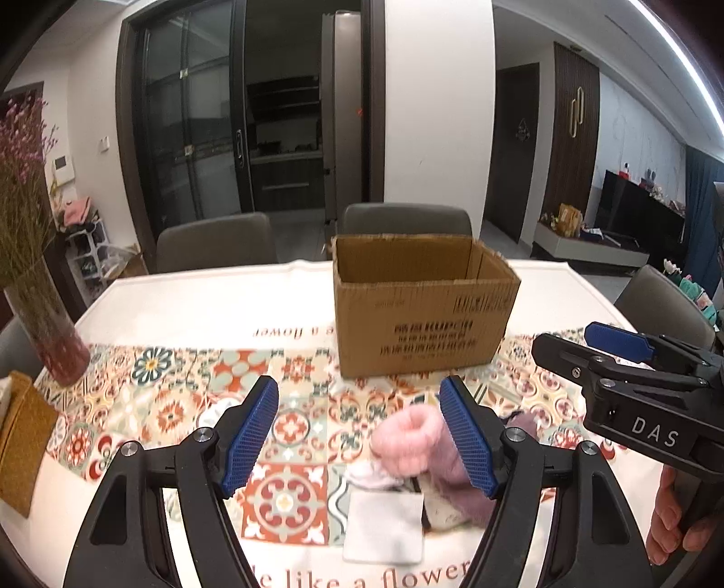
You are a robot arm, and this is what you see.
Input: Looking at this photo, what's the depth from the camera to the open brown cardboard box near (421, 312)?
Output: Looks like 31.4 centimetres.
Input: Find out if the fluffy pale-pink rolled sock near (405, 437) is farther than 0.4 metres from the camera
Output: No
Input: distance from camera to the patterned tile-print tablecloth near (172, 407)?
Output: I'd say 32.2 centimetres.
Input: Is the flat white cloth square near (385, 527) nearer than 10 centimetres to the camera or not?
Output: No
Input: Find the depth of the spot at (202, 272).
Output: It's 65.0 centimetres away.
